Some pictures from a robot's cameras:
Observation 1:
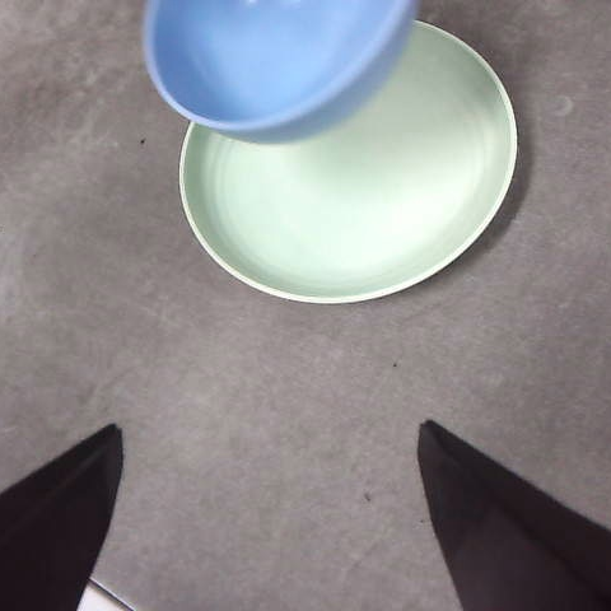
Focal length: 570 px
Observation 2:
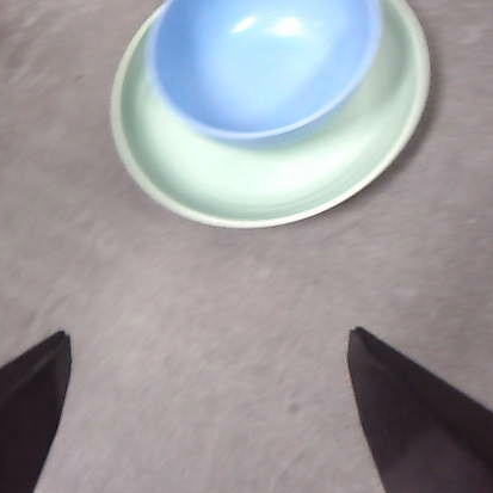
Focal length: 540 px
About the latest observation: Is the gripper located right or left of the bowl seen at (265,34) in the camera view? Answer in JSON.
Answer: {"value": "left"}
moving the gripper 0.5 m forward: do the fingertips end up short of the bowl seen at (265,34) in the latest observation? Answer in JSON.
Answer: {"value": false}
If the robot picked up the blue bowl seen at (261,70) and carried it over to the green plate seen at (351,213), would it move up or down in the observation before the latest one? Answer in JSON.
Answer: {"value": "down"}
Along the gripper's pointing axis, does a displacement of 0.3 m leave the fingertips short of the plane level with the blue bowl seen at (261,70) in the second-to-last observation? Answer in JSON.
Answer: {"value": false}
